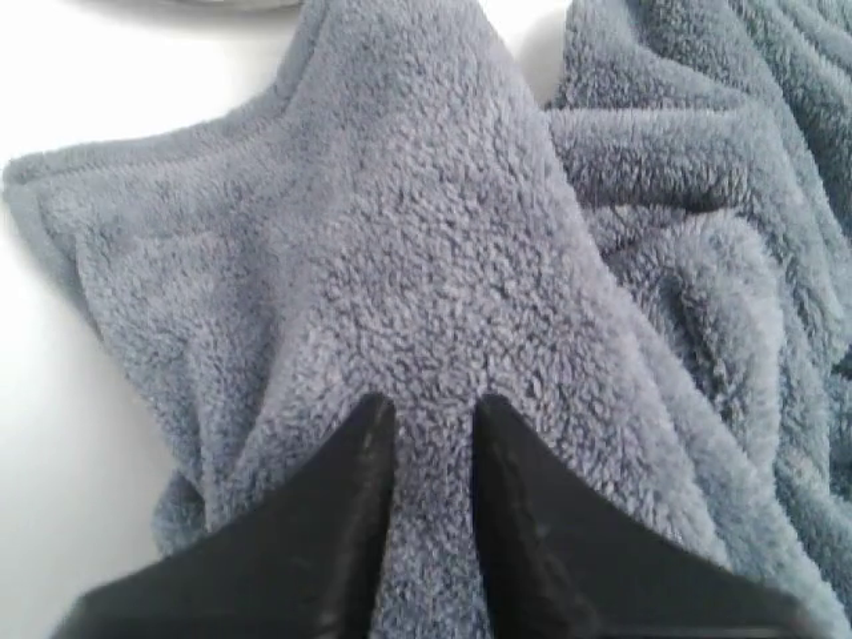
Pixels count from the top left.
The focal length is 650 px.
wrist-cam vertical offset from the tool axis to the towel at pixel (619, 258) (mm; use signs: + is down)	-19
fingertip plane to the towel at pixel (619, 258) (mm)	73
side offset from the gripper to the towel at pixel (619, 258) (mm; positive means right)	+53
